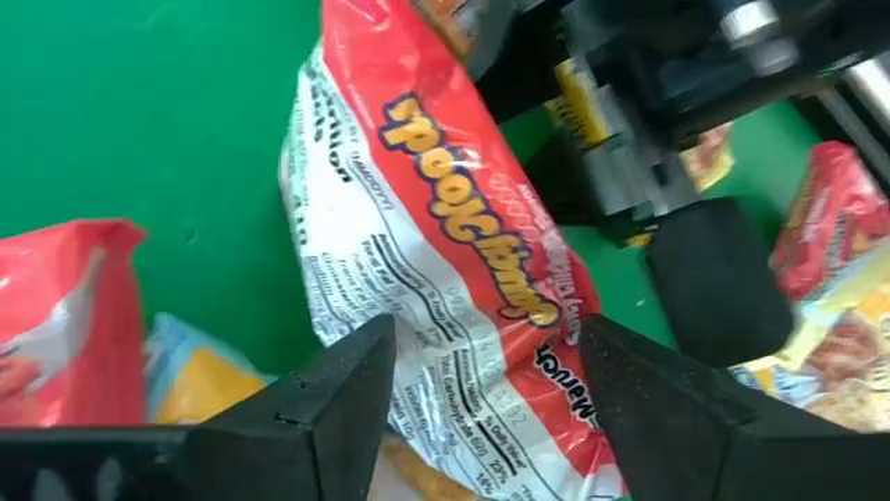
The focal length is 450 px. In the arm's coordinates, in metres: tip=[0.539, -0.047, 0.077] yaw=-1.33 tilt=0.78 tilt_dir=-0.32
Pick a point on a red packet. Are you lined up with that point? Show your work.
Red packet: at (459, 292)
Spot straight below the gripper: (479, 335)
Error right in the picture ≈ -0.007 m
Error up in the picture ≈ 0.010 m
Picture right, in the arm's axes = (cos(yaw), sin(yaw)) = (cos(-1.33), sin(-1.33)) = (0.238, -0.971)
Picture up, in the arm's axes = (-sin(yaw), cos(yaw)) = (0.971, 0.238)
Move = error right * picture right + error up * picture up = -0.007 * (0.238, -0.971) + 0.010 * (0.971, 0.238) = (0.008, 0.009) m
Target = tip + move = (0.539, -0.047) + (0.008, 0.009) = (0.547, -0.038) m
Distance to move = sqrt(0.008^2 + 0.009^2) = 0.012 m
Lined up (within 0.02 m)? 0.012 < 0.02, so yes
